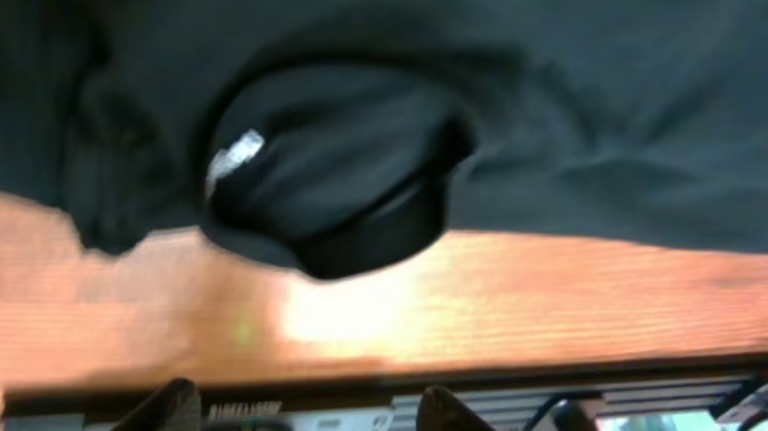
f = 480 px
Q1. How far forward of the tool tip is the black cloth @ (480, 97), along the tool axis?
(A) 17.4 cm (B) 8.4 cm (C) 12.1 cm
A1. (C) 12.1 cm

Q2. left or right for the black cloth @ (480, 97)
(A) right (B) left
A2. (A) right

Q3. Vertically, in the gripper's view, how far is the black cloth @ (480, 97) from the jaws' center line?
(A) up by 3.7 cm (B) down by 3.7 cm
A3. (A) up by 3.7 cm

